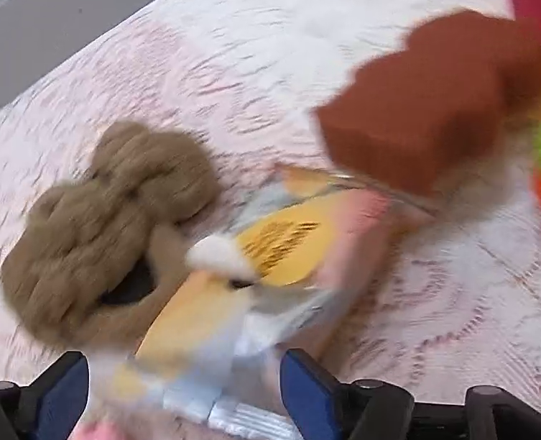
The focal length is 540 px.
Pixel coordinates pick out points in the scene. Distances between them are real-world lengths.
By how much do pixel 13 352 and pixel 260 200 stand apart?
0.573 ft

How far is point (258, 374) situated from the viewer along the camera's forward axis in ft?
0.598

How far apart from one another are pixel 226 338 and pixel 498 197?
0.445 ft

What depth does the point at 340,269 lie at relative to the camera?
0.644ft

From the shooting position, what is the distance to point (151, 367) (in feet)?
0.686

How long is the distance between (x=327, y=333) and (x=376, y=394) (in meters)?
0.098

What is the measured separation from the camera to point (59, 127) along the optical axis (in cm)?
43.4

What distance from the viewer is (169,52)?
1.444ft

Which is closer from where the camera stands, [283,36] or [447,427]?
[447,427]

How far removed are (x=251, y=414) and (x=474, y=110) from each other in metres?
0.140

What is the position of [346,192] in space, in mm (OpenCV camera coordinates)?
(32, -11, 223)

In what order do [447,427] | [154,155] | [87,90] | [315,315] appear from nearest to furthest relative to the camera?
1. [447,427]
2. [315,315]
3. [154,155]
4. [87,90]

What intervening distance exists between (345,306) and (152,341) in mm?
78

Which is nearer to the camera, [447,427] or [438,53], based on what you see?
[447,427]

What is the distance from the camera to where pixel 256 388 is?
18.3 cm

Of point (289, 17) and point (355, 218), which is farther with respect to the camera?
point (289, 17)

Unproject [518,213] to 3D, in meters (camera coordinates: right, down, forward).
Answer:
(0.109, -0.004, 0.220)

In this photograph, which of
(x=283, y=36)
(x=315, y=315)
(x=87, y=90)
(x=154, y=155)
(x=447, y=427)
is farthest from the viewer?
(x=87, y=90)

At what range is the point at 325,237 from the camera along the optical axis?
20.5cm

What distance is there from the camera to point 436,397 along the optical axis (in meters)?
0.186

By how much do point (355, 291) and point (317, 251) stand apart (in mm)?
21

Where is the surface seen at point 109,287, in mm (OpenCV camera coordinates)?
(-79, 33, 256)

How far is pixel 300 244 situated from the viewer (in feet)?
0.674
